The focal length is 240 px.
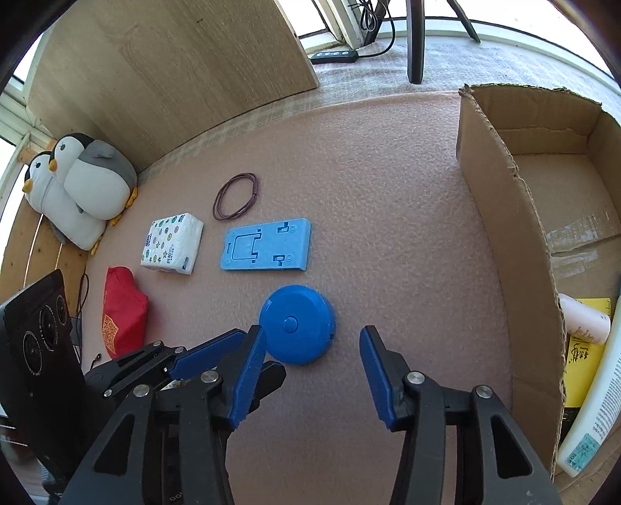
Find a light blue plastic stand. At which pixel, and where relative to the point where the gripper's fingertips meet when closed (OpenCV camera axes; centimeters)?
(268, 244), offset (-3.3, -5.4, 4.4)

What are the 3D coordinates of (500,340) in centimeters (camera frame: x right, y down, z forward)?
(10.9, 4.1, 10.2)

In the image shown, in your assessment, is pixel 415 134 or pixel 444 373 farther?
pixel 415 134

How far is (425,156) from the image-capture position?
0.490ft

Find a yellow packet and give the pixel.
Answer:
(585, 349)

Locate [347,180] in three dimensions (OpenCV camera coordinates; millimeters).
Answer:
(26, -66, 169)

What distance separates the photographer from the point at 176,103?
9.43 inches

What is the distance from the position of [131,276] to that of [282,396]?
0.24 m

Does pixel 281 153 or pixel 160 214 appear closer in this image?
pixel 281 153

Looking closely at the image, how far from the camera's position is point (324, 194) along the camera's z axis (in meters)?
0.17

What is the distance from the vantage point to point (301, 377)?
14.4 centimetres

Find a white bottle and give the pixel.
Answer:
(594, 407)

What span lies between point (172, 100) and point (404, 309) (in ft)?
1.24

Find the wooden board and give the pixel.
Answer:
[174, 77]

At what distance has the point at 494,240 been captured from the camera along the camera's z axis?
4.23 inches

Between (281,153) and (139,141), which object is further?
(139,141)

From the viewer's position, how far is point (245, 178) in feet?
0.70

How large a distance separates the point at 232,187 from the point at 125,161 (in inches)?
11.88

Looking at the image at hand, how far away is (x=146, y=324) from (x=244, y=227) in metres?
0.17

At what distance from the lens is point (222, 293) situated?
18.7 cm

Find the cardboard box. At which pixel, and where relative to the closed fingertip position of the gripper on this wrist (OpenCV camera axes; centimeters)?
[505, 216], offset (9.2, -6.2, -4.4)

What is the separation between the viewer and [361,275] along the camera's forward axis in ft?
0.48

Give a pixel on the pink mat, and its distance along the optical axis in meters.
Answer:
(387, 194), 0.154 meters
